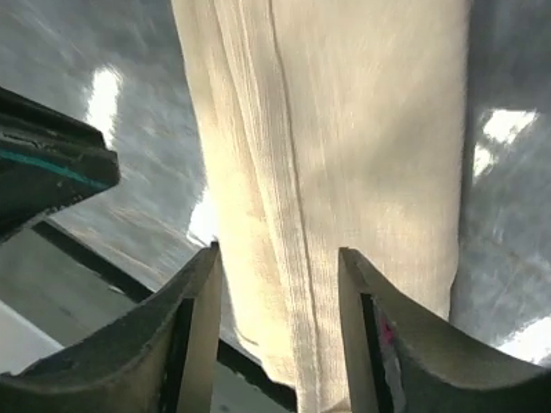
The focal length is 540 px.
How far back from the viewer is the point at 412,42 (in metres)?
0.14

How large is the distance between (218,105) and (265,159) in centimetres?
2.4

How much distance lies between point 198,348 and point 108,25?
149mm

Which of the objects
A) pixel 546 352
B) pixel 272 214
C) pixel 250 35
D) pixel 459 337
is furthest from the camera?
pixel 546 352

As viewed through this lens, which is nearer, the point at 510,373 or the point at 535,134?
the point at 510,373

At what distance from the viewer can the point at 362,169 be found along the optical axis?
0.539ft

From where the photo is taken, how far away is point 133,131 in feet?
0.78

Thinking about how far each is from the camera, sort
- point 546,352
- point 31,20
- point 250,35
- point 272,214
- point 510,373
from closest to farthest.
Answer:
1. point 510,373
2. point 250,35
3. point 272,214
4. point 546,352
5. point 31,20

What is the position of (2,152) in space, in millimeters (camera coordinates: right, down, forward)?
(-76, -15, 150)

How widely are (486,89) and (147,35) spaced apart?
0.12 m

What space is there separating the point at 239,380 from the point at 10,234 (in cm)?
19.5

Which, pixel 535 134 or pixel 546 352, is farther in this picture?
pixel 546 352

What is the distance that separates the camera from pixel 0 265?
38.0 cm

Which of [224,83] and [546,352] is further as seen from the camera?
[546,352]

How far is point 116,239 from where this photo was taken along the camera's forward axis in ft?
0.97

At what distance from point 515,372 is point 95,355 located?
58 mm

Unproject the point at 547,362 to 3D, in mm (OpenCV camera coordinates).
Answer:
(105, 60, 208)

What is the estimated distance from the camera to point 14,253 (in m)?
0.36

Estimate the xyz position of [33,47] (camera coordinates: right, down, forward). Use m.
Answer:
(-0.106, -0.070, 0.235)

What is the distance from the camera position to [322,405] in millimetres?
203

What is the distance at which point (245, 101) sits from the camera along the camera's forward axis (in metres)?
0.16

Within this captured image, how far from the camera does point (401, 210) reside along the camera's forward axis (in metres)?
0.17

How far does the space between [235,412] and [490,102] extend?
268 millimetres
